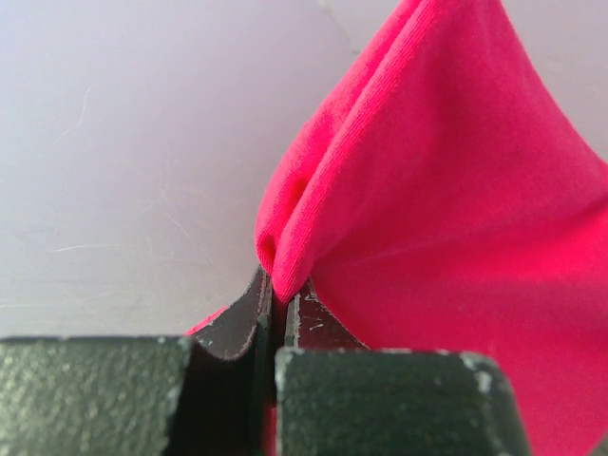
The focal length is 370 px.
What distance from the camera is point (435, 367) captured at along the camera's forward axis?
0.032m

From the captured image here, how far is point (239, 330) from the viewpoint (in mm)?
84

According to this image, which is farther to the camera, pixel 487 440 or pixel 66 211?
pixel 66 211

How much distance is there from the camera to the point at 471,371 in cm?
3.2

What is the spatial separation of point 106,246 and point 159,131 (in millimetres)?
101

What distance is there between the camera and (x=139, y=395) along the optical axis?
0.031 meters

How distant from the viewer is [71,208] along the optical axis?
0.274 m

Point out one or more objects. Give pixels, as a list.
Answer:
- crimson t-shirt (446, 238)

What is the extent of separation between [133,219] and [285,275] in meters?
0.227

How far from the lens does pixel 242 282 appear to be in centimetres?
37.6

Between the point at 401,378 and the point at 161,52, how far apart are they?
296 mm

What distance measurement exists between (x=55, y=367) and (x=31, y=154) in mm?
279

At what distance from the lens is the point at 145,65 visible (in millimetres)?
265

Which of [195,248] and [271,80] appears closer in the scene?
[271,80]

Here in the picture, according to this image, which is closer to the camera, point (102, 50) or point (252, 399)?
point (252, 399)

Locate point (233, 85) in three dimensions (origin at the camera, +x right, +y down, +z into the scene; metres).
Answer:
(-0.056, -0.118, 0.301)

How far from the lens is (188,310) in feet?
1.167

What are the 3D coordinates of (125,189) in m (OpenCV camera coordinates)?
(-0.138, -0.032, 0.288)
